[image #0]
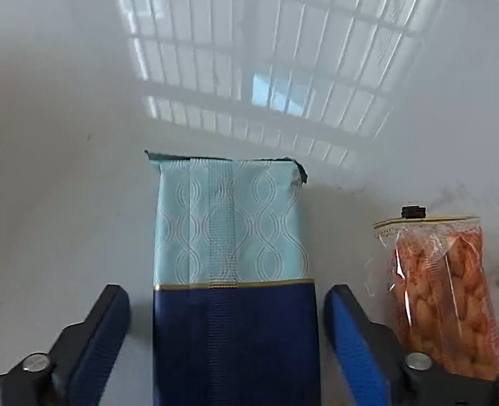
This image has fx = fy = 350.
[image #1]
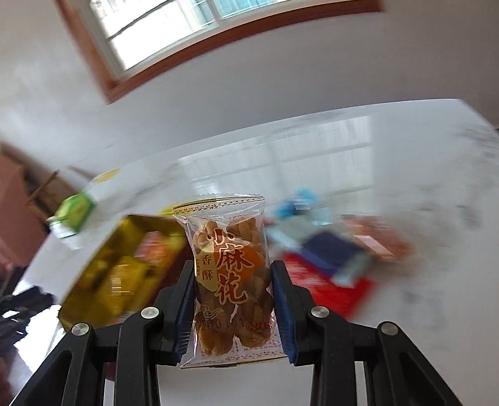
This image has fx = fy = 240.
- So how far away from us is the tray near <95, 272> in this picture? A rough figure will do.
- About 0.33 m
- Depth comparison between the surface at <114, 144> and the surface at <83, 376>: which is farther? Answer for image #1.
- The surface at <114, 144>
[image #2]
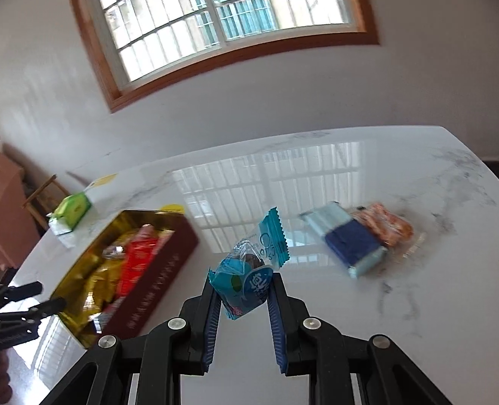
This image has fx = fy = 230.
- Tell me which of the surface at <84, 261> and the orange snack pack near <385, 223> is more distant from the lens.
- The surface at <84, 261>
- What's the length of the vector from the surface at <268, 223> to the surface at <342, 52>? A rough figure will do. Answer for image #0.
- About 0.12 m
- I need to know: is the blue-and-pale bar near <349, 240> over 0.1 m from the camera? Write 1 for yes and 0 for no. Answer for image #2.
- 1
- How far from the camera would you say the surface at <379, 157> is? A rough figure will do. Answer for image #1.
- About 0.35 m
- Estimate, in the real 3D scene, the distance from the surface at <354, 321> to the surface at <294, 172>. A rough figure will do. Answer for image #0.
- About 0.05 m
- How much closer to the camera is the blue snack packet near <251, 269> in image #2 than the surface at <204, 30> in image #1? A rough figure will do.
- 0.89 m
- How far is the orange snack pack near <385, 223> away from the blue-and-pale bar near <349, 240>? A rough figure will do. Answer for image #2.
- About 0.05 m
